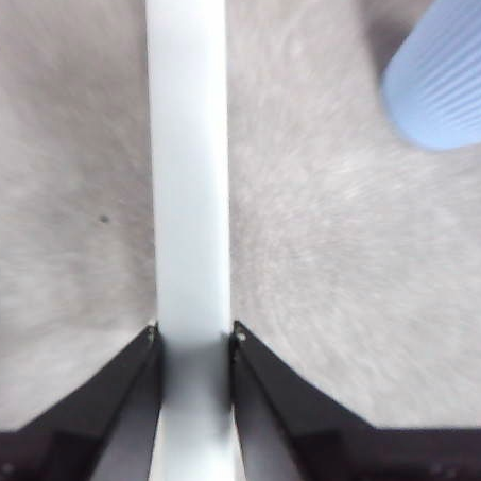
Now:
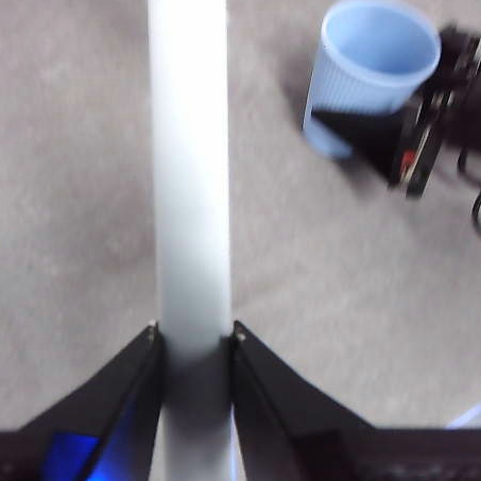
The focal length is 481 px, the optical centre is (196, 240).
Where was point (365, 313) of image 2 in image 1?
hidden
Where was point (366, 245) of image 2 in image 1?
[455, 329]
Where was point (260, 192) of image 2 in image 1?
[285, 211]
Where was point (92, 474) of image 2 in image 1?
on the gripper
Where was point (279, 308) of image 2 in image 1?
hidden
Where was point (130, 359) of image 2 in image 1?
on the gripper
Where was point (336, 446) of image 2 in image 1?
on the gripper
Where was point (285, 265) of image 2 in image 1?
[310, 357]
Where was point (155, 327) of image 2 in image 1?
on the gripper
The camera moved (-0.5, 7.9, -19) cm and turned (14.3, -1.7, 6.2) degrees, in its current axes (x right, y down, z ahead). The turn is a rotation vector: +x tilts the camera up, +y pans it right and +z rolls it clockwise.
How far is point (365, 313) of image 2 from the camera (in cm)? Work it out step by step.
In image 1: hidden, so can't triangulate
Depth by eye ≈ 37.8 cm
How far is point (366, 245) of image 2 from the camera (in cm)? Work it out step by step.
In image 1: (455, 329)
Lens distortion: small
Corrected for the turn = (455, 329) rotated by (-14.3, 1.7, -6.2) degrees = (510, 431)
Shift in y = 431 - 245 = 186 px
Pixels from centre = 431 - 240 = 191 px
Depth = (focal length · move down - pixels from centre · move ahead) / shift = (481 · 7.9 - 191 · (-19)) / 186 = (3799.9 - (-3629)) / 186 = 7428.9 / 186 = 39.9 cm
